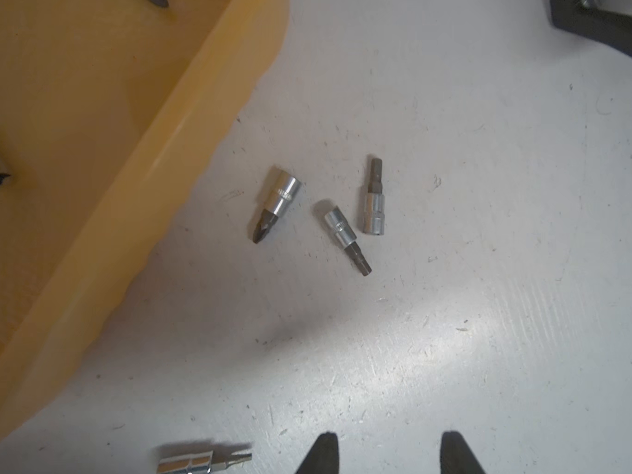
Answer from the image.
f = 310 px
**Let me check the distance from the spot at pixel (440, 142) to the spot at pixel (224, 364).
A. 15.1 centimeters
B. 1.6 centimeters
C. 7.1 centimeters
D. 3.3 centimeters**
A

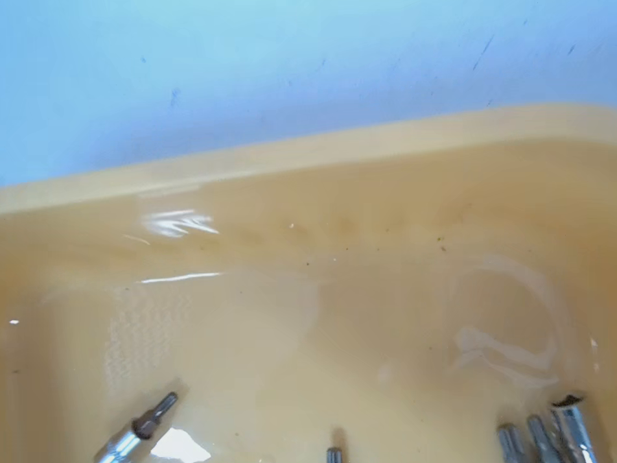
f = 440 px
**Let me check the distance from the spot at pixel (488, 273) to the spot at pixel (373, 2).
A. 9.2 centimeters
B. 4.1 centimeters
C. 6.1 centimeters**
A

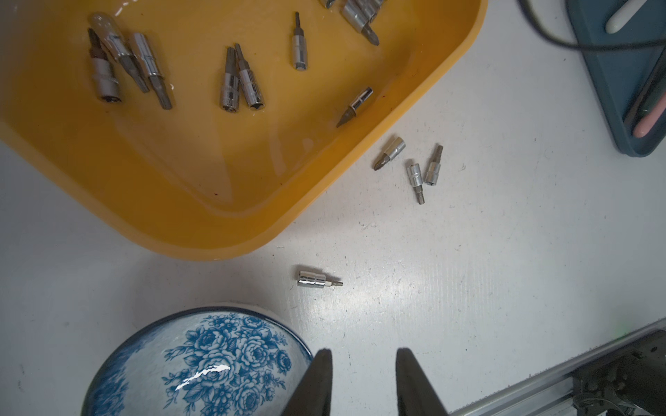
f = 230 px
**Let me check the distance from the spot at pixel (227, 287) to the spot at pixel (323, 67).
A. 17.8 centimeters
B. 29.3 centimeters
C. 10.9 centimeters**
A

